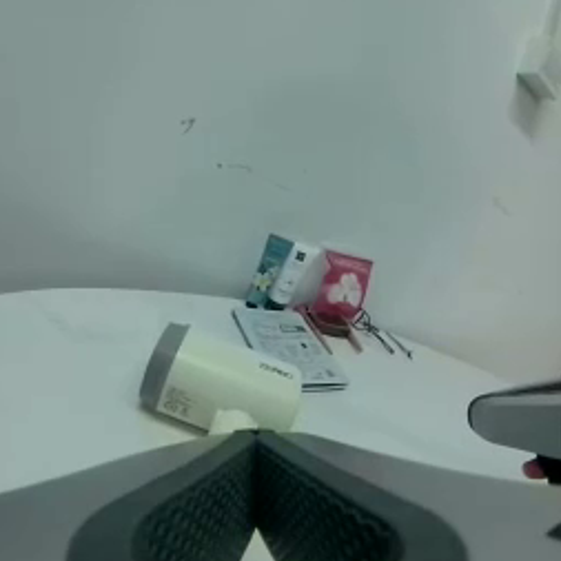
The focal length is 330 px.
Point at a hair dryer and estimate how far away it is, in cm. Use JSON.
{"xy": [220, 384], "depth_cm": 22.5}
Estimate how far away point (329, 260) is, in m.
0.493
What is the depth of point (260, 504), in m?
0.097
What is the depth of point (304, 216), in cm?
47.0
